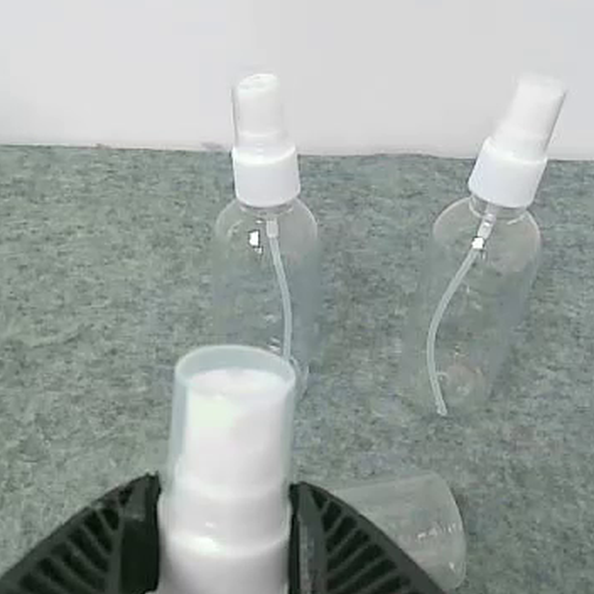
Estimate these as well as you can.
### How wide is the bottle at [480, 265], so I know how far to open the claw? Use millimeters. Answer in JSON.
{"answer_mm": 34}

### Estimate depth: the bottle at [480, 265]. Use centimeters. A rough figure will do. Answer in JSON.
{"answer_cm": 24}

